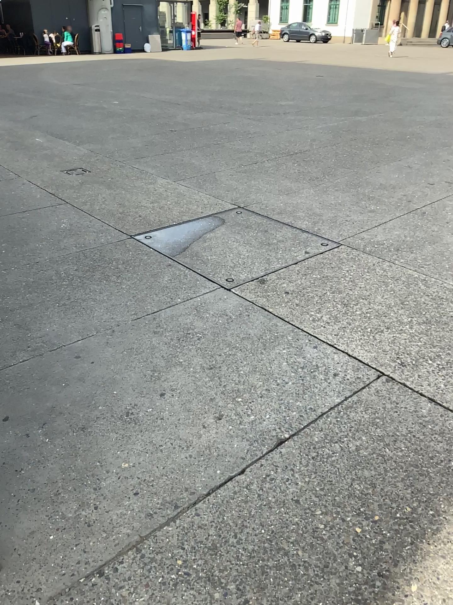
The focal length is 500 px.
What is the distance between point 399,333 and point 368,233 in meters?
1.53

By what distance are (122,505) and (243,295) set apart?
168 cm

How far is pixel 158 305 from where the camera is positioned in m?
3.08

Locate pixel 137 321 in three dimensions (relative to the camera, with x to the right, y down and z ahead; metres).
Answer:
(-0.51, 0.15, 2.89)

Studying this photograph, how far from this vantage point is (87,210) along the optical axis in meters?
4.56

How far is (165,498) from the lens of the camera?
181 cm

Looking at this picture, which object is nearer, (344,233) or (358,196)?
(344,233)

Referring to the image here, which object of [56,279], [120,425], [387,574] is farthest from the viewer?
[56,279]

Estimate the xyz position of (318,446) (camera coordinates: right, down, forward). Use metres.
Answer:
(0.38, 0.61, 2.05)

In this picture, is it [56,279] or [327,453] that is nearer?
[327,453]

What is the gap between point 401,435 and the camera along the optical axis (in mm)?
2109

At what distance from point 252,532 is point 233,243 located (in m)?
2.58

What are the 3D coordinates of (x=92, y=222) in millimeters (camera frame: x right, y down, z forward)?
(-1144, -631, 4312)

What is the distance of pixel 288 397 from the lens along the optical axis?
2332 mm

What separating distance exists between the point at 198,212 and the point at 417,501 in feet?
10.6

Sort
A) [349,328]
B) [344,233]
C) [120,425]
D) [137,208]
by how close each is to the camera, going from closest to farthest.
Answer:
[120,425], [349,328], [344,233], [137,208]

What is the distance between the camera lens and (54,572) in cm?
156

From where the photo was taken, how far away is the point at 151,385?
7.84ft

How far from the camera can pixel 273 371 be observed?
2504 mm

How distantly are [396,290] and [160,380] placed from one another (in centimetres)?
175

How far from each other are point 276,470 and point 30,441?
99 centimetres

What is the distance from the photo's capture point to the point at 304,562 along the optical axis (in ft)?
5.25

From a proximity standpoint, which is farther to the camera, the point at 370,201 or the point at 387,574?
the point at 370,201
